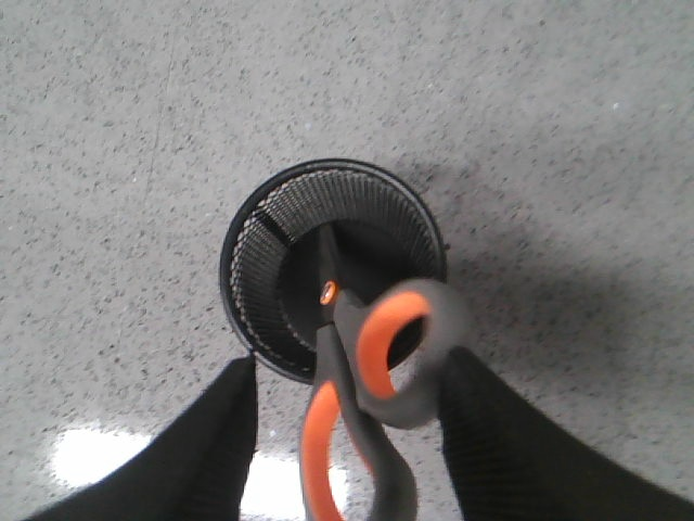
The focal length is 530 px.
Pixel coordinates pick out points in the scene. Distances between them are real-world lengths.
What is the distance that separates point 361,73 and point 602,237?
17.0 cm

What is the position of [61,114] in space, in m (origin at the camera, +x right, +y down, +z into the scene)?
(-0.180, -0.084, 0.333)

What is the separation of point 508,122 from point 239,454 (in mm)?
266

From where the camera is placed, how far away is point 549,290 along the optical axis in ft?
0.969

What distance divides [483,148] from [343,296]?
0.523 ft

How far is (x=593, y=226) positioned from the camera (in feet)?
0.986

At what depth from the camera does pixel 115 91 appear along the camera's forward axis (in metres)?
0.333

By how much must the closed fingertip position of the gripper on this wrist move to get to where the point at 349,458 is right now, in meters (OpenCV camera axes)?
(-0.002, 0.080, 0.168)

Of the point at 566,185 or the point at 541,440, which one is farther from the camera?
the point at 566,185

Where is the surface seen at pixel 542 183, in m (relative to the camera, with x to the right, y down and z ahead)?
(0.110, -0.038, 0.307)

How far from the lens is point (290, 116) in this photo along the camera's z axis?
1.065 ft

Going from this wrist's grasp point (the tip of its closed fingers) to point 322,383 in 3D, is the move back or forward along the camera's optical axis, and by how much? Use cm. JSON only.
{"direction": "forward", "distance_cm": 5.0}

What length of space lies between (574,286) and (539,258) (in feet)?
0.077

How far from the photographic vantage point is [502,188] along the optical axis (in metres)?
0.308

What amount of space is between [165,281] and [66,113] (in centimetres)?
12.6

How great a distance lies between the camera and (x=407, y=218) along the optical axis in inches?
9.40

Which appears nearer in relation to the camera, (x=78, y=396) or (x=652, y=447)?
(x=652, y=447)

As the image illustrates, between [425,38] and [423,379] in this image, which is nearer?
[423,379]

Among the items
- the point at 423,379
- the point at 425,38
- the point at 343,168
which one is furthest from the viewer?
the point at 425,38

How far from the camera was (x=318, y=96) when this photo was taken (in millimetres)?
326

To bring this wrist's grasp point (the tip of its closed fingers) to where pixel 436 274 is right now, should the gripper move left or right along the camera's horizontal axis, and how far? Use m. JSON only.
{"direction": "right", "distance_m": 0.033}

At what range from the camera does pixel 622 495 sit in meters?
0.063

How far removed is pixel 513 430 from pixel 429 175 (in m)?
0.241

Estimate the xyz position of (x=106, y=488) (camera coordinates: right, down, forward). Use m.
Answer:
(-0.032, 0.031, 0.069)

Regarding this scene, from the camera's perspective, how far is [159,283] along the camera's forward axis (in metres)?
0.309

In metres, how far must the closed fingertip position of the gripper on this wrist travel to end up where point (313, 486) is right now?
0.062

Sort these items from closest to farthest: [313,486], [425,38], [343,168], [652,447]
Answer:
[313,486] < [343,168] < [652,447] < [425,38]
